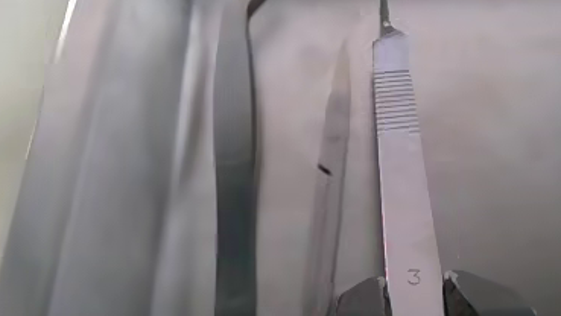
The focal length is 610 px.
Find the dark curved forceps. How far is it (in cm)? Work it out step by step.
Location: (233, 175)
Edges: (213, 136), (257, 138)
Apparent size = √((257 - 213)² + (138 - 136)²) = 44 px
Actual size ≈ 1.0 cm
Distance from the camera = focal length · actual size / apparent size = 610 · 1.0 / 44 = 13.9 cm
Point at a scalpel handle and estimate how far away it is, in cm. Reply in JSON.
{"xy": [400, 196], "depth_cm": 10.8}
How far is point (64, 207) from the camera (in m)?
0.110
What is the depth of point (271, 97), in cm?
14.6
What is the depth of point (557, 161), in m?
0.136
